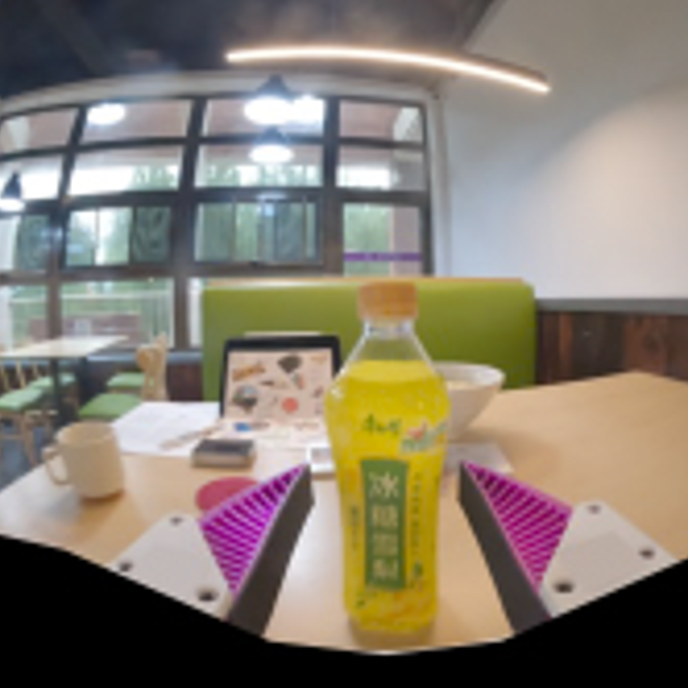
From the lens, the white bowl at pixel column 466, row 395 is about 0.46 m away.
From the lens, the spot at column 196, row 84 is about 2.45 m away.
From where the picture was taken, the spot at column 478, row 594 is about 0.20 m away.
Relative to the spot at column 288, row 296, the spot at column 176, row 176 is further back by 1.34 m.
Comparing the spot at column 416, row 155 with the spot at column 574, row 453, the nearer to the camera is the spot at column 574, row 453.
